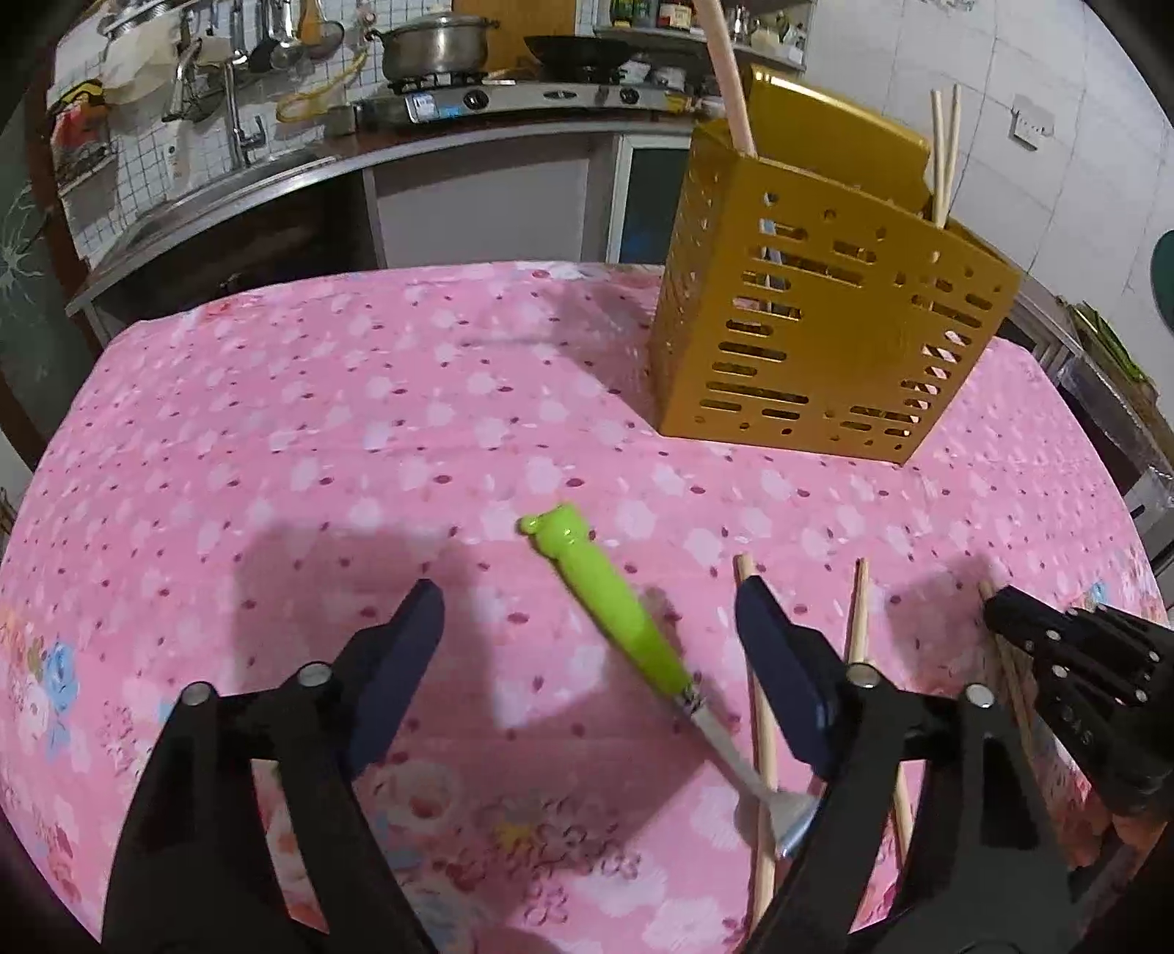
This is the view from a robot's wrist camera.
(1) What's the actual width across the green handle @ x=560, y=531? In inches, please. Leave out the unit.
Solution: 0.6
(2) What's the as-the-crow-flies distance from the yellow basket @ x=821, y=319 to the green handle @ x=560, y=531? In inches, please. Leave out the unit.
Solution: 5.1
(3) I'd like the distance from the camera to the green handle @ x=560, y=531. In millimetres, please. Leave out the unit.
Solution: 158
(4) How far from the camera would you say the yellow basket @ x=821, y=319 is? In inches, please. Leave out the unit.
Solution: 6.0
